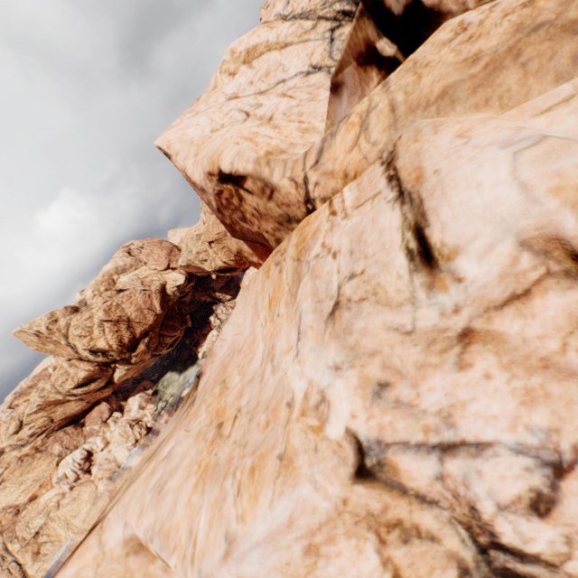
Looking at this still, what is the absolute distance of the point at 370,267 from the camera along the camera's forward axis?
205 inches

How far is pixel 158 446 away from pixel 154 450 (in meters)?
0.27

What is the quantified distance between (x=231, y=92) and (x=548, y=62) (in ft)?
51.0

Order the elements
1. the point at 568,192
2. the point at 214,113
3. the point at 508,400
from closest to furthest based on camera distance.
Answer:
the point at 568,192
the point at 508,400
the point at 214,113

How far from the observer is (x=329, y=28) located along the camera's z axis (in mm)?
15914

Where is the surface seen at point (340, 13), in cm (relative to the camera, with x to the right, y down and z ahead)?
(286, -1522, 1594)

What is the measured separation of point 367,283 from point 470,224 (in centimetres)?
179

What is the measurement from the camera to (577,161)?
340 centimetres

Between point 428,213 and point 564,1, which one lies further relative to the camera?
point 564,1

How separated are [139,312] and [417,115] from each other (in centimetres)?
8158

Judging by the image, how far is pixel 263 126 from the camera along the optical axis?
12.4 meters

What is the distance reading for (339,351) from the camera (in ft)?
17.3

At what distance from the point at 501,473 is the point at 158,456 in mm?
7940

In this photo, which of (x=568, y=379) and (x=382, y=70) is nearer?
(x=568, y=379)

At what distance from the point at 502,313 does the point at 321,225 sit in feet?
16.0

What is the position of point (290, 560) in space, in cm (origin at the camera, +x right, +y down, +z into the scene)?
(2, 444, 473)

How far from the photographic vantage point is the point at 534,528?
12.7 feet

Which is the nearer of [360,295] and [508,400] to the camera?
[508,400]

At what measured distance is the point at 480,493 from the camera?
4055mm

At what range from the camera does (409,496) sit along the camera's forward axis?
14.8 feet

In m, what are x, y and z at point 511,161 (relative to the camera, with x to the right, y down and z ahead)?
(2.92, -1.68, 3.79)

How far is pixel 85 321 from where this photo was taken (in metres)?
71.7

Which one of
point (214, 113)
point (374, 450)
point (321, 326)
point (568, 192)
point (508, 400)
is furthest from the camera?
point (214, 113)
